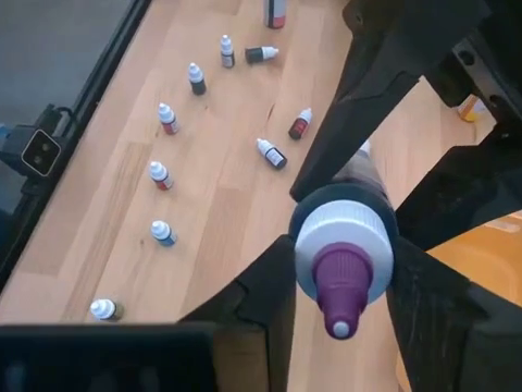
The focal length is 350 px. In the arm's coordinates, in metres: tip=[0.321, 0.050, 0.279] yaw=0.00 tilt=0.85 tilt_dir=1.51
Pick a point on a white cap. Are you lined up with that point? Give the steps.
White cap: pixel (317, 235)
Where the gripper would land if it went straight down: (332, 254)
Offset right in the picture ≈ -0.007 m
Offset up in the picture ≈ -0.002 m
Picture right, in the arm's axes = (cos(yaw), sin(yaw)) = (cos(0.00), sin(0.00)) = (1.000, 0.000)
Picture up, in the arm's axes = (-sin(yaw), cos(yaw)) = (0.000, 1.000)
Move = offset right · picture right + offset up · picture up = -0.007 · (1.000, 0.000) + (-0.002) · (0.000, 1.000) = (-0.007, -0.002) m
New position = tip + move = (0.321, 0.050) + (-0.007, -0.002) = (0.314, 0.048) m
Distance to move = √((-0.007)² + (-0.002)²) = 0.007 m
Lined up (within 0.02 m)? 0.007 < 0.02, so yes
